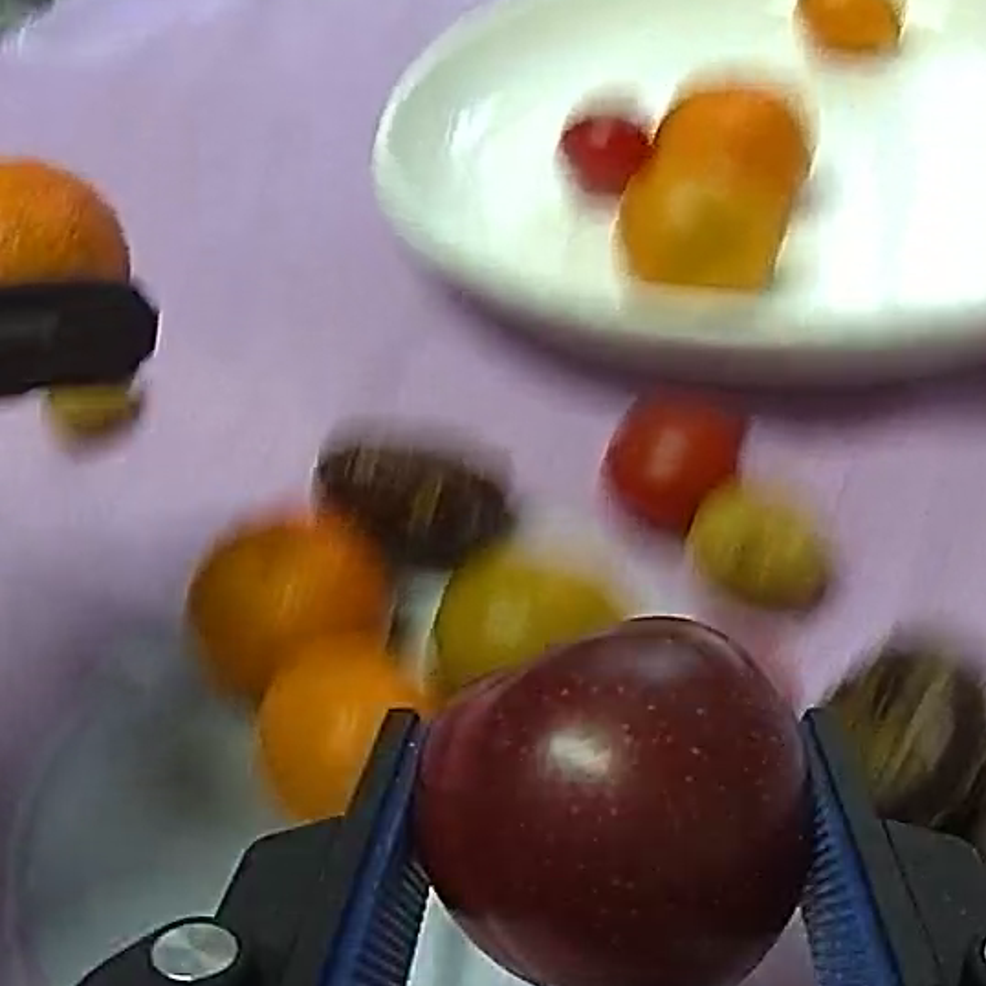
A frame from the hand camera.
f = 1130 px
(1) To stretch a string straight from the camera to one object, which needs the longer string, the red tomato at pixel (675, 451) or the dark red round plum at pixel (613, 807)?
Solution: the red tomato
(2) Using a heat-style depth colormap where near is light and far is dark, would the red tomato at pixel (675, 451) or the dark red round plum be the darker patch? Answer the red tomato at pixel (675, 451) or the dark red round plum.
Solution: the red tomato
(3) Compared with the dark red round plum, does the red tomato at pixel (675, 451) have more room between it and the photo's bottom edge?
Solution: yes
